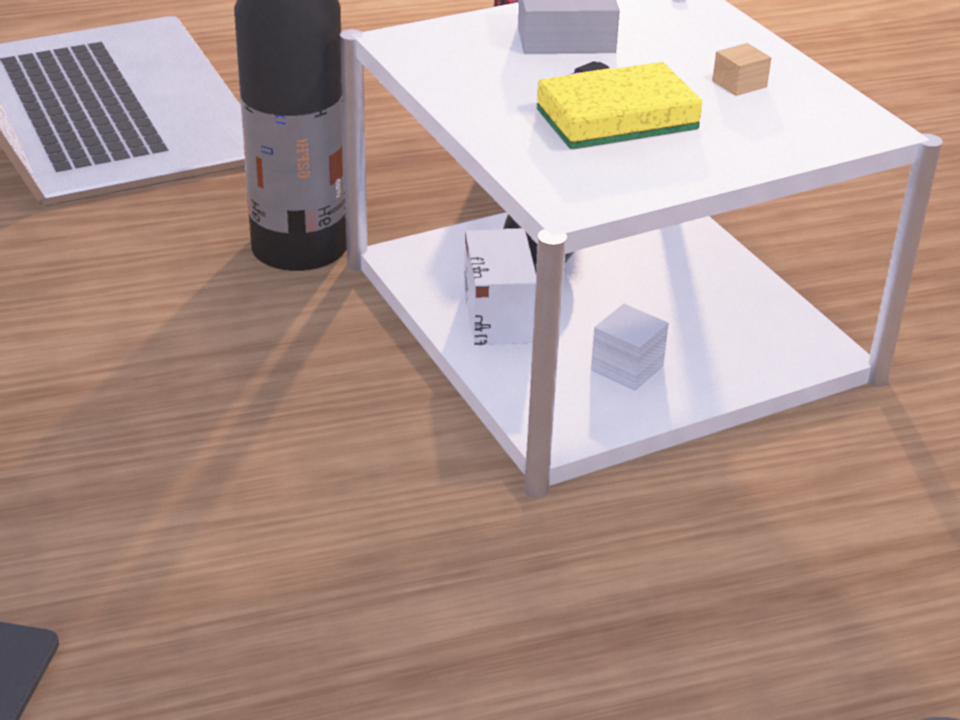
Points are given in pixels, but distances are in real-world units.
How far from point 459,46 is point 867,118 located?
1.074 feet

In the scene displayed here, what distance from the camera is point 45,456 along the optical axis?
1200 mm

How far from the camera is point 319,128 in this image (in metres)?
1.33

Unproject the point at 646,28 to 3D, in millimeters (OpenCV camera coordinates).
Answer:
(138, -275, 1312)

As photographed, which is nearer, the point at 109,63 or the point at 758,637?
the point at 758,637

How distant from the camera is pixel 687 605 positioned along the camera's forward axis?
3.580 ft

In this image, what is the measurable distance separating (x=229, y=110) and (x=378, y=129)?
0.15 metres

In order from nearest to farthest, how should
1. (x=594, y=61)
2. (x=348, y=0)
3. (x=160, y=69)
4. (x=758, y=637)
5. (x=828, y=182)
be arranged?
(x=758, y=637)
(x=828, y=182)
(x=594, y=61)
(x=160, y=69)
(x=348, y=0)

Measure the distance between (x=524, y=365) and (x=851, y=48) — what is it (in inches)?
29.44

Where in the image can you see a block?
(568, 26)

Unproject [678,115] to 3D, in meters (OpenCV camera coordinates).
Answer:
(0.145, -0.179, 1.158)

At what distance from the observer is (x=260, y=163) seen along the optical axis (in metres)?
1.35

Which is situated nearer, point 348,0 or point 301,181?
point 301,181

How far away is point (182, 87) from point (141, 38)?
13.1cm

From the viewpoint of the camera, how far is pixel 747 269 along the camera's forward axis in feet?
4.60

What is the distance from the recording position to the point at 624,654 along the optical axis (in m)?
1.05

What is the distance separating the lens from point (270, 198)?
4.497 feet

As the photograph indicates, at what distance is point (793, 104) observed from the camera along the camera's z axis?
1.21 meters

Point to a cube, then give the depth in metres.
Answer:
(629, 346), 1.237 metres
